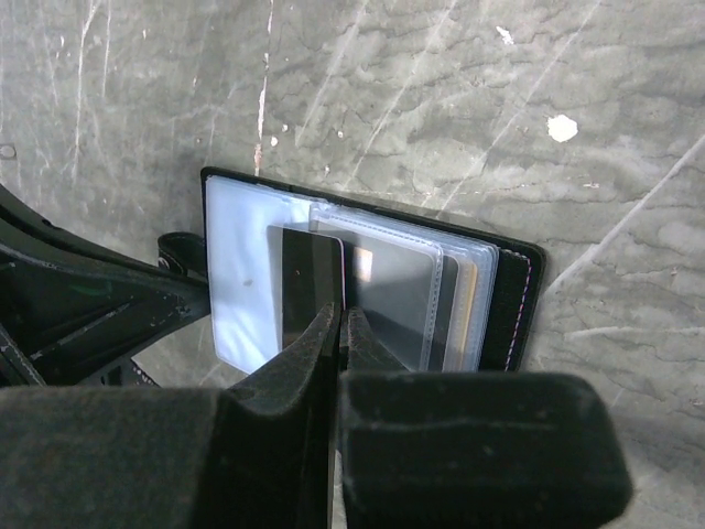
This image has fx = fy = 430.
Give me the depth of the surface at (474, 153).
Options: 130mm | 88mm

130mm

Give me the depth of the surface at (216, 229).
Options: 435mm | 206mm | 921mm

206mm

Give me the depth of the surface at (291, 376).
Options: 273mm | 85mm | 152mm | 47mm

85mm

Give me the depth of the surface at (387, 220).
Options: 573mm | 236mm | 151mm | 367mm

151mm

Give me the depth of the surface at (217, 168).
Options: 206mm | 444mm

206mm

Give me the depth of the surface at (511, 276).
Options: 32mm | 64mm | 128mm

128mm

